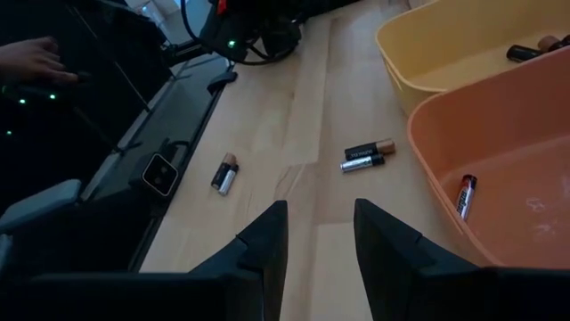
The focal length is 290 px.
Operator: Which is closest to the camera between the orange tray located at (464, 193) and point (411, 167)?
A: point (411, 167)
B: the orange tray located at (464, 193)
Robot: B
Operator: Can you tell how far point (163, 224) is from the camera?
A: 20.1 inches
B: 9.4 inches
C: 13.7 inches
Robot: C
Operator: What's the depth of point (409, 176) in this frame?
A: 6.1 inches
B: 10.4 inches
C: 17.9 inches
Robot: B
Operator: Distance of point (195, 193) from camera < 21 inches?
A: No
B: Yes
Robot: B
